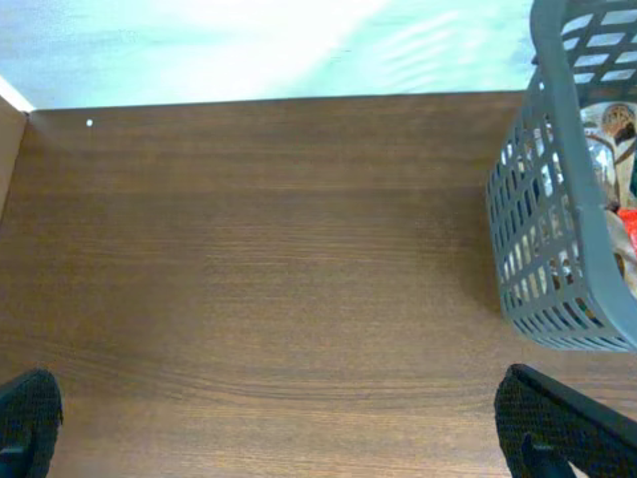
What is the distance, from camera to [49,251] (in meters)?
0.58

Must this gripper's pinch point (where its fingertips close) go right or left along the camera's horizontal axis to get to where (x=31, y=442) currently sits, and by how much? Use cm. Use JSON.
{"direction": "left", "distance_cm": 4.9}

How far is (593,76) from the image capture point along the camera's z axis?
42.3 cm

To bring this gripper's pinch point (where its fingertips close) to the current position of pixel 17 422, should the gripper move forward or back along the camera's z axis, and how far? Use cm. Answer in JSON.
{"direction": "back", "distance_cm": 1.9}

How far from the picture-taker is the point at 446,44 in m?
0.54

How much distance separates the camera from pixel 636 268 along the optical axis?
0.39 metres

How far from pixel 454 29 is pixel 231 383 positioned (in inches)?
19.43

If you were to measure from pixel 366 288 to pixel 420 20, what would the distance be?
0.32 m

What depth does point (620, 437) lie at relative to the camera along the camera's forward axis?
6.6 centimetres

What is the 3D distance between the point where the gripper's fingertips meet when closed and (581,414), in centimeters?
5.5

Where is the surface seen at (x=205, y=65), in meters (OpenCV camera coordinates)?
(-0.153, -0.233, 0.570)

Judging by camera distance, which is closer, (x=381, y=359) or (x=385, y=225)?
(x=381, y=359)

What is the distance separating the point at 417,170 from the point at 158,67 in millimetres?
378

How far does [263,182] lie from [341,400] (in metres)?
0.30

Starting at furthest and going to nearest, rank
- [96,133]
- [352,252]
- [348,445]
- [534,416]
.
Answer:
[96,133], [352,252], [348,445], [534,416]

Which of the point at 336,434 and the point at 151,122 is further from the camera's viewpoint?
the point at 151,122

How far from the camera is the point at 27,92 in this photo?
2.038 feet

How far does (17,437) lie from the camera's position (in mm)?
76

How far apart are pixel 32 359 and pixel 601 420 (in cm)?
63.3

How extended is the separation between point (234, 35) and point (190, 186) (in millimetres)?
208

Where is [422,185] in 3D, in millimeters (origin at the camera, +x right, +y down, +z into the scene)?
(137, -71, 581)

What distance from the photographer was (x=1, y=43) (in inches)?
20.65

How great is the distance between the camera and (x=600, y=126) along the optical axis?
0.43m

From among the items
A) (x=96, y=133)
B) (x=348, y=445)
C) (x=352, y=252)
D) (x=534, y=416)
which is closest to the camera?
(x=534, y=416)

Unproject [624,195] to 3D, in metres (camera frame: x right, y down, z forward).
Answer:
(0.281, -0.040, 0.412)

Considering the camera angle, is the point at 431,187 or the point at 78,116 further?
the point at 78,116

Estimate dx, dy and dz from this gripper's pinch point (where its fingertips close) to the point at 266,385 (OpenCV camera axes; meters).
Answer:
(-0.056, 0.141, 0.414)
